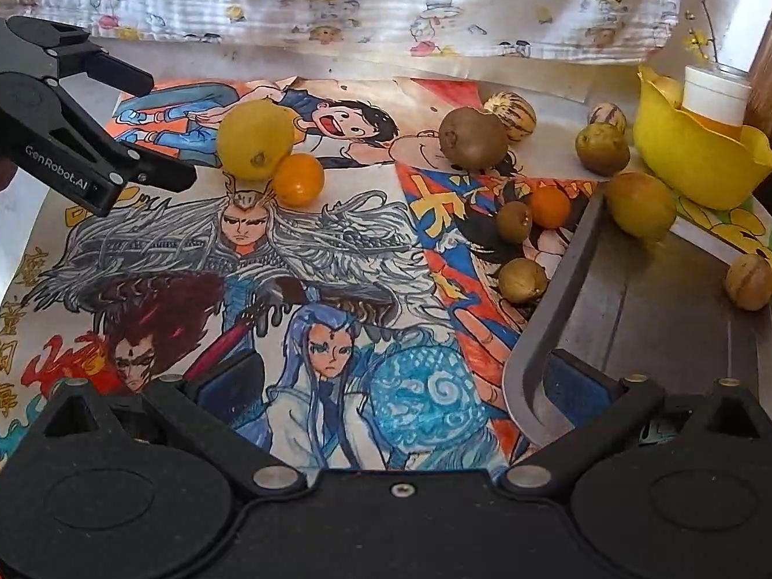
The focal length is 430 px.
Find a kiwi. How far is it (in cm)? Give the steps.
Pixel: (472, 137)
Edges: (438, 129), (506, 151)
Size in the image = √((506 − 438)² + (151 − 129)²) = 71 px
Actual size ≈ 5.9 cm
Distance = focal length × actual size / size in the image = 430 × 5.9 / 71 = 35.7 cm
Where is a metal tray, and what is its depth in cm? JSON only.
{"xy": [657, 312], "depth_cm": 26.8}
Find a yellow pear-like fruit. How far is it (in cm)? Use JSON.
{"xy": [640, 204], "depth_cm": 30.8}
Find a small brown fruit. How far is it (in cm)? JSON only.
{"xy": [748, 281], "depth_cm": 27.0}
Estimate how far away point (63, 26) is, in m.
0.190
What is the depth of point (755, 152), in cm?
40.7
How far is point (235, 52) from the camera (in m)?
0.375
